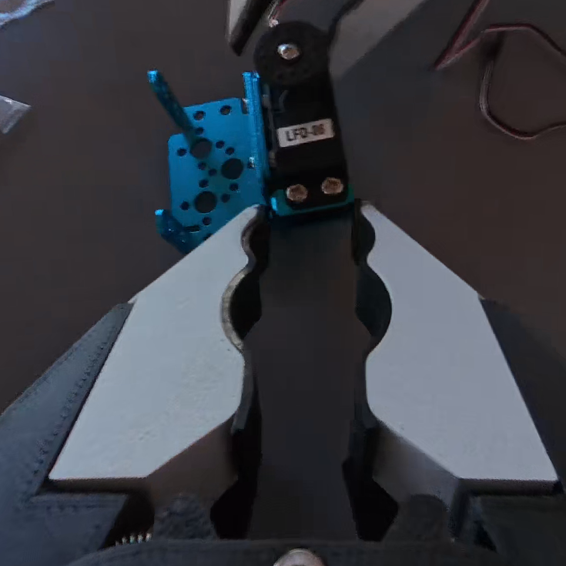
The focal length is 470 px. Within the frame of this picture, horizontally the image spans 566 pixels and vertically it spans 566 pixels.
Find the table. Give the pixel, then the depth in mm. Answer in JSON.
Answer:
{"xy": [537, 77], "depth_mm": 210}

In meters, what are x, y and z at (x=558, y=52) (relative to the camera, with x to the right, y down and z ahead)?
(0.137, -0.115, 0.217)

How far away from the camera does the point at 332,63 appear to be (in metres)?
0.15

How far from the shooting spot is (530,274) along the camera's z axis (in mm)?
171

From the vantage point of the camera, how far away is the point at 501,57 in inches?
8.37

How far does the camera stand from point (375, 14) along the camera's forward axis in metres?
0.14

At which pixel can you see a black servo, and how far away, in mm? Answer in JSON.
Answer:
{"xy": [299, 113], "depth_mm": 132}

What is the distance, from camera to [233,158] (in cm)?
16.5

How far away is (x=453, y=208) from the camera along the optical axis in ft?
0.58

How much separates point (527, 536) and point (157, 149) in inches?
6.35

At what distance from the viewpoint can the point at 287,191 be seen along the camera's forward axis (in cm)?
13.3

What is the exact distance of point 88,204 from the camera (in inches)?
6.47

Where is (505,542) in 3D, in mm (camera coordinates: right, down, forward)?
(27, 31, 58)

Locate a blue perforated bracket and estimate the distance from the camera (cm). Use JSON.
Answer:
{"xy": [207, 174], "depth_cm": 16.4}
